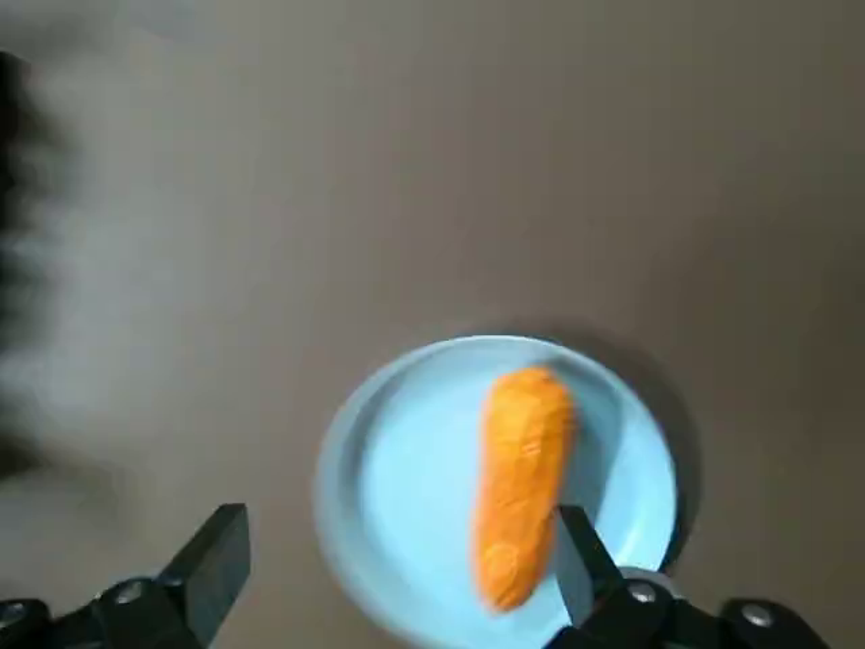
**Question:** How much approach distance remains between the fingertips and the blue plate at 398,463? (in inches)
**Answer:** 5.2

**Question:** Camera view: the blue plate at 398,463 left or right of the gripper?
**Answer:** left

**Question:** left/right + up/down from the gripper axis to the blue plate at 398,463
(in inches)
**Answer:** left by 0.5; down by 1.4

